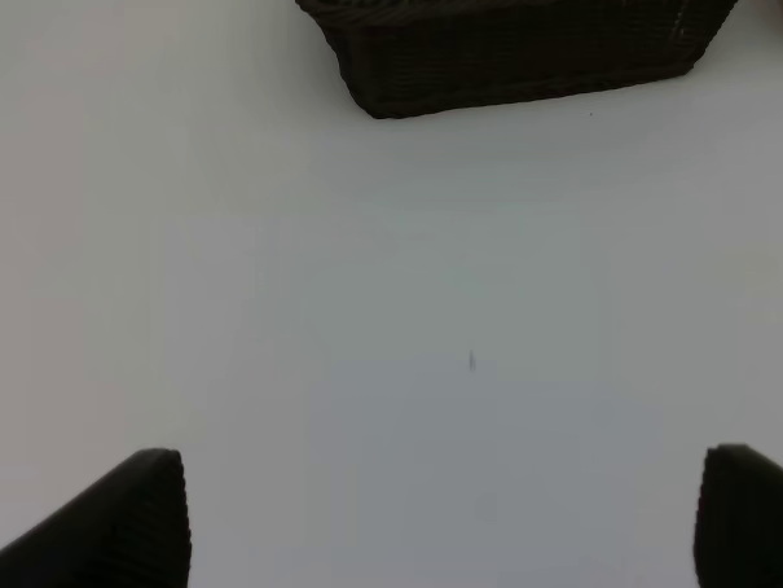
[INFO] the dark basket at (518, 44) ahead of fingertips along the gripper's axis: 40 centimeters
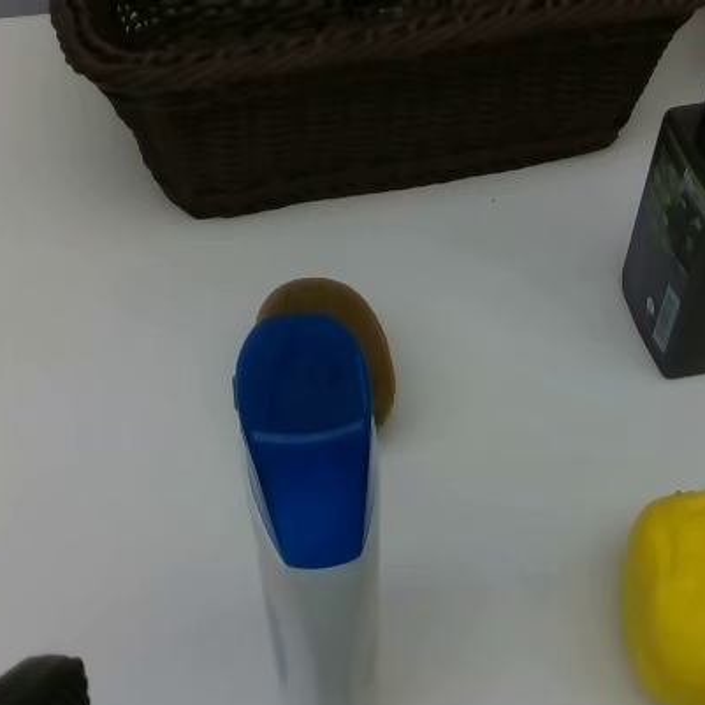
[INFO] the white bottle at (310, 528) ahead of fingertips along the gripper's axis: 13 centimeters
